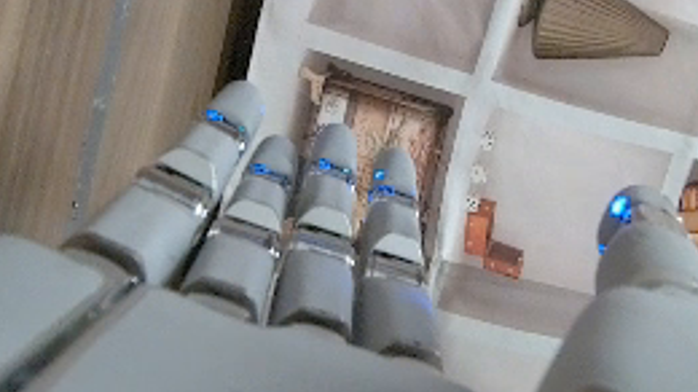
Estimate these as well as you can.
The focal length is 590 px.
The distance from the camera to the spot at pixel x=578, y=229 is 51 cm.
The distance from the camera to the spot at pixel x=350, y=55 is 49 cm.
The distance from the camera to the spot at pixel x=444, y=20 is 49 cm.
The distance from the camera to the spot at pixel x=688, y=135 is 51 cm.
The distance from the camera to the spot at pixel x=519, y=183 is 51 cm.
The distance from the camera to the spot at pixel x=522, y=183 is 51 cm.
